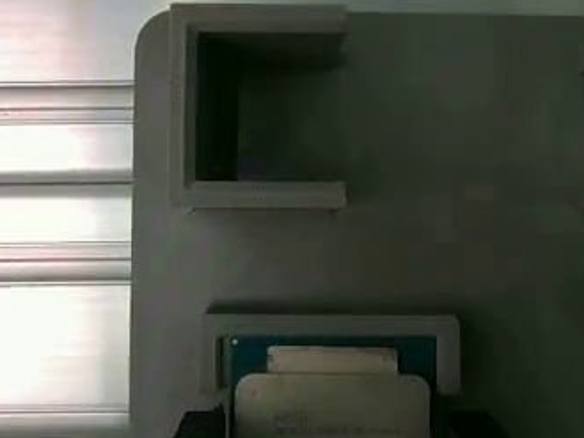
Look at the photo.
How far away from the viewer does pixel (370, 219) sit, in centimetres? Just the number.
16.8
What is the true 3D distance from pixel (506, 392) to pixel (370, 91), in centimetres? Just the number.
7.9
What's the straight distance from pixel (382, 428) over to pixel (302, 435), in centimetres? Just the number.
1.7
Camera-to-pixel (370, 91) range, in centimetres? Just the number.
16.7
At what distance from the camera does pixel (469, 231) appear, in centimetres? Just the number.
16.8
